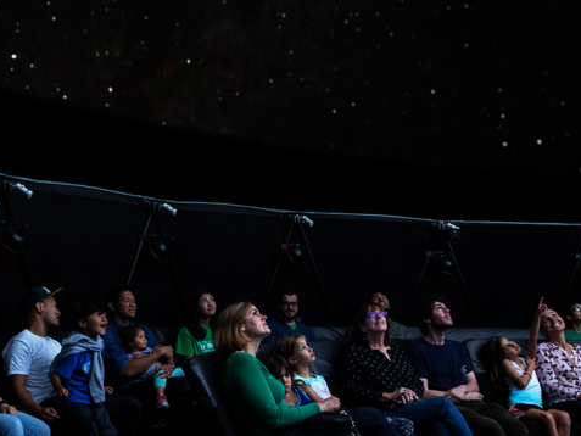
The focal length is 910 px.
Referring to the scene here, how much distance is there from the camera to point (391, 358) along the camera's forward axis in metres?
5.29

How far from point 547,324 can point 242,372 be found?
2.89 meters

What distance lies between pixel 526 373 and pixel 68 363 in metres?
2.85

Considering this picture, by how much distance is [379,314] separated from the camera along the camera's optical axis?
5280 mm

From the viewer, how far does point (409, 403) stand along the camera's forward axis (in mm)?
5004

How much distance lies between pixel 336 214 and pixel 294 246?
0.59 metres

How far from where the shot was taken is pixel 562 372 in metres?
6.04

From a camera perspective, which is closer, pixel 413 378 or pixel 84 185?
pixel 413 378

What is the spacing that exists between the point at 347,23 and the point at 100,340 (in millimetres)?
4704

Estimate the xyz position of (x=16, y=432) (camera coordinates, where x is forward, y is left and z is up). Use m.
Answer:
(4.15, 1.25, -0.98)

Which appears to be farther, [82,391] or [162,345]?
[162,345]

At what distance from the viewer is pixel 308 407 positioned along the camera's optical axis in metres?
4.19

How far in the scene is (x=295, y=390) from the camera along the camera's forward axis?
4.61 metres

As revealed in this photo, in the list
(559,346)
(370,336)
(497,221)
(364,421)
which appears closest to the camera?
(364,421)

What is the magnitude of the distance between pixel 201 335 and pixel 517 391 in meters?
2.14

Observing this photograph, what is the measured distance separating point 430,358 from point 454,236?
2.74m

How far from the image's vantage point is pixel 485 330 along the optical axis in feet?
25.5

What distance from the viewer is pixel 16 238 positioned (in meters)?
5.44

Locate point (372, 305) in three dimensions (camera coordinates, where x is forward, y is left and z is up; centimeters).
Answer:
(543, -48, -52)

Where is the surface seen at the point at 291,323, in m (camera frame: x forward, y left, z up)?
(6.85, -0.01, -0.79)

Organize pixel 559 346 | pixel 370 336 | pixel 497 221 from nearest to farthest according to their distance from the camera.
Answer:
pixel 370 336, pixel 559 346, pixel 497 221

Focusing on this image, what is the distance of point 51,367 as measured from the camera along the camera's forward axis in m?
4.93
